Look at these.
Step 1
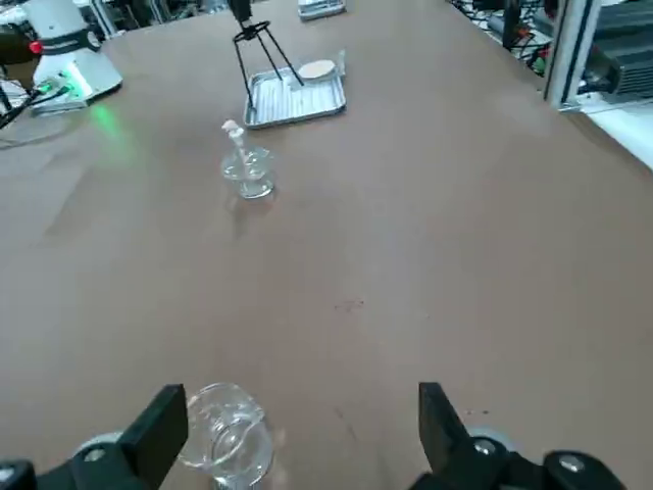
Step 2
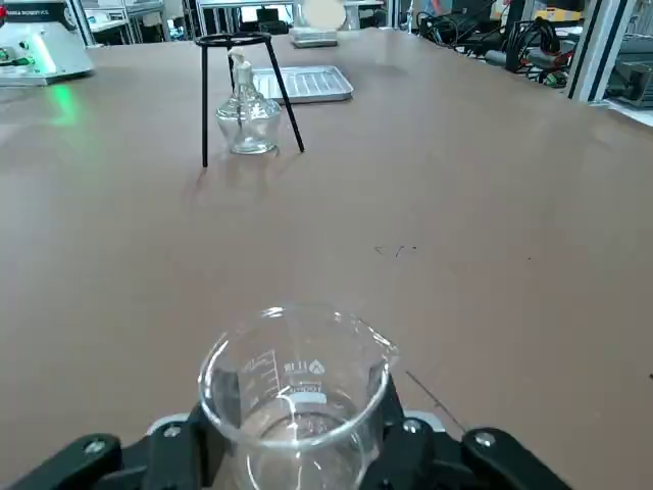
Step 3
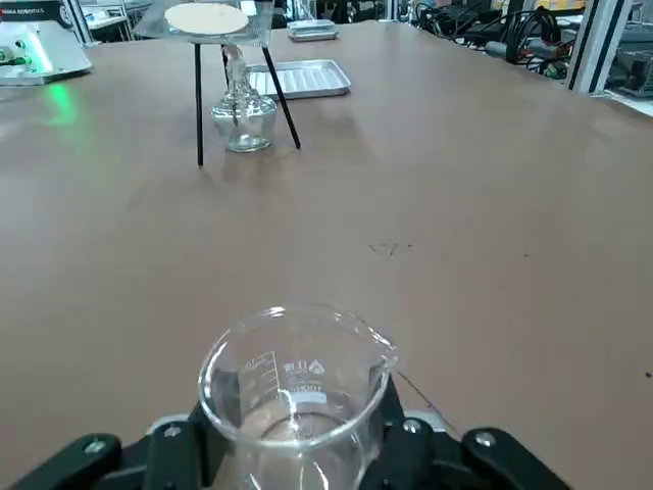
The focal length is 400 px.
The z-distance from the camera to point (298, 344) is 0.16 metres.
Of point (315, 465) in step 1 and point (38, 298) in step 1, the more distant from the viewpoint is point (38, 298) in step 1.
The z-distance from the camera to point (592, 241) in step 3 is 0.29 metres.
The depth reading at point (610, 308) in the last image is 0.24 metres.
